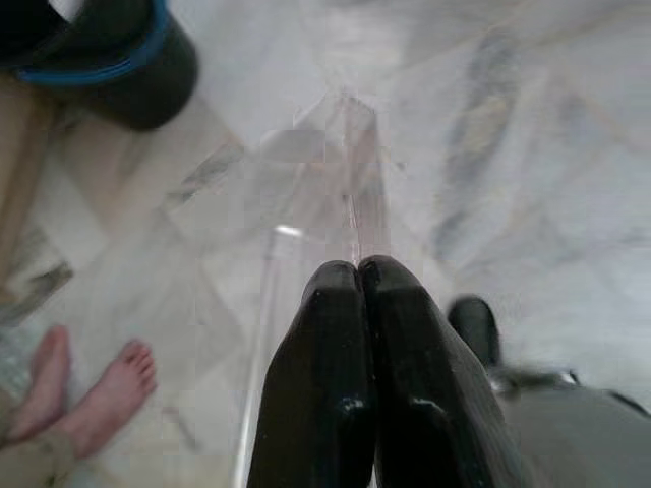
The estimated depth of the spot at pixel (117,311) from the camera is 800 mm.
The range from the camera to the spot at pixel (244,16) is 832 mm.
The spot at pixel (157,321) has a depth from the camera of 766 mm.
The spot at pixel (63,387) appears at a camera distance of 784 mm.
